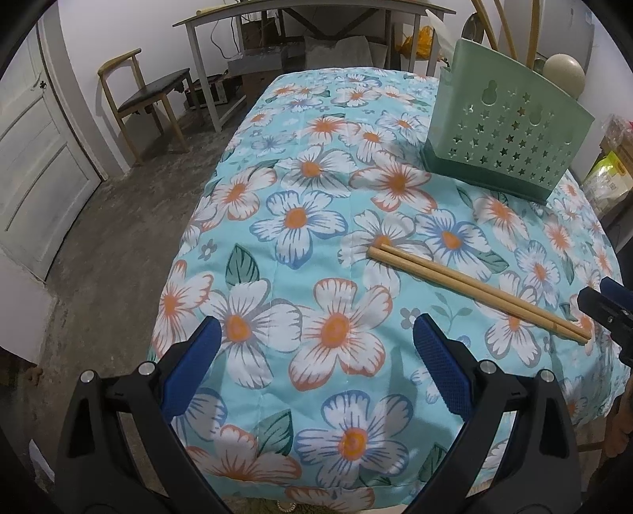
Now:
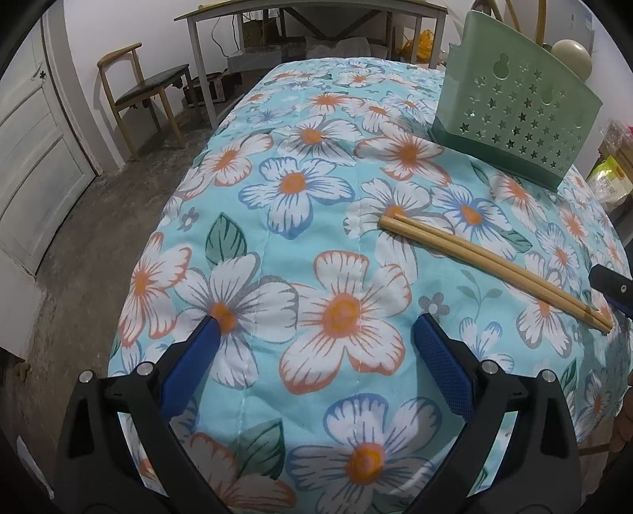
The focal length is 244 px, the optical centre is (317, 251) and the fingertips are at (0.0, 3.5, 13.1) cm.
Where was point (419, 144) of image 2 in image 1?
[407, 174]
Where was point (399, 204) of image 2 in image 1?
[386, 234]
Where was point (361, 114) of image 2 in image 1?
[355, 142]
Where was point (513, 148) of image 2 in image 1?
[501, 167]
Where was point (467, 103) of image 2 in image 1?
[455, 130]
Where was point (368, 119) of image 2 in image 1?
[362, 149]
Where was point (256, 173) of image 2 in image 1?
[263, 209]
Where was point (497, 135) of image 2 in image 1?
[485, 156]
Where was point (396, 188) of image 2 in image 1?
[384, 220]
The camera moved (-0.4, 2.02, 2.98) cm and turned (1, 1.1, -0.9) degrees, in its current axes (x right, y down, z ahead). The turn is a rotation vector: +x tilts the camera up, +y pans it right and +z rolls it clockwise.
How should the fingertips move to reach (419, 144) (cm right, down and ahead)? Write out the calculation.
In image 1: (407, 174)
Lens distortion: too large to triangulate
Depth by eye ≈ 16.2 cm
Right of the camera ≈ 7.7 cm
Down from the camera ≈ -8.2 cm
From the fingertips = (right, down, depth) - fingertips = (7.7, -8.2, 16.2) - (0.0, 3.5, 13.1) = (7.7, -11.7, 3.1) cm
Between the fingers? no
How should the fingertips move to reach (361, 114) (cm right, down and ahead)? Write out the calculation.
In image 1: (355, 142)
Lens distortion: too large to triangulate
Depth by eye ≈ 18.3 cm
Right of the camera ≈ 3.7 cm
Down from the camera ≈ -11.8 cm
From the fingertips = (right, down, depth) - fingertips = (3.7, -11.8, 18.3) - (0.0, 3.5, 13.1) = (3.7, -15.3, 5.2) cm
Between the fingers? no
